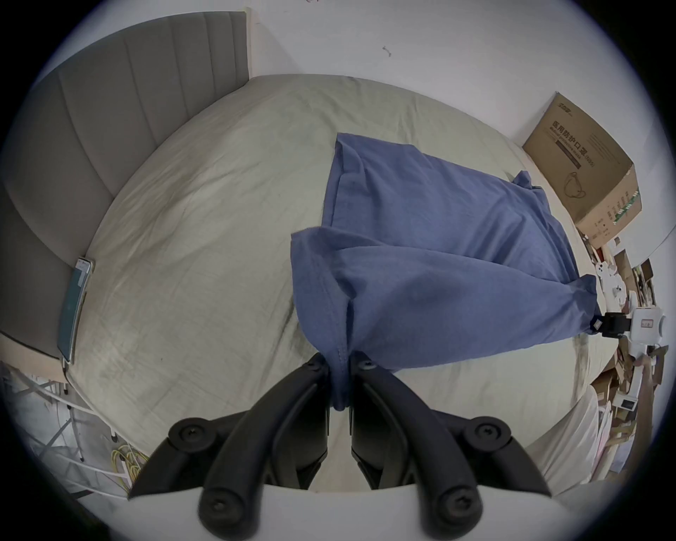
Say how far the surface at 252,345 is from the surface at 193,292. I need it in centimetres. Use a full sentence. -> Taking depth into account, the surface at 252,345 and the surface at 193,292 are 8.1 centimetres apart.
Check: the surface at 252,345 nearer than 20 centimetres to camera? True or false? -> true
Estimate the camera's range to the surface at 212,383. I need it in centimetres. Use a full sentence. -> The surface at 212,383 has a depth from the camera of 13.1 centimetres.
